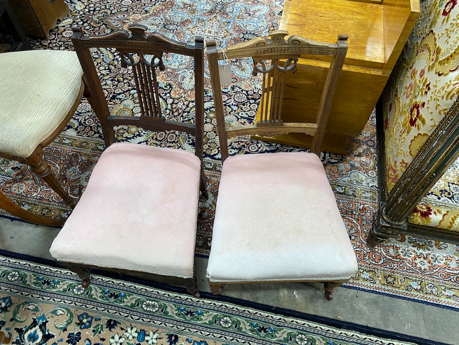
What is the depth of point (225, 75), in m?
0.999
